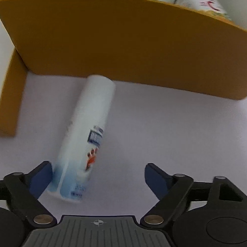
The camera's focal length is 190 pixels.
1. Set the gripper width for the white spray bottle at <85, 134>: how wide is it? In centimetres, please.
3.4 centimetres.
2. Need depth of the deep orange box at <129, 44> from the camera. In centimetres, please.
15.7 centimetres.
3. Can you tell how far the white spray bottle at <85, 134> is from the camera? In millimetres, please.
169 millimetres.
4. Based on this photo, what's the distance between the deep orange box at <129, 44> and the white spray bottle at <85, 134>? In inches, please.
3.6 inches.
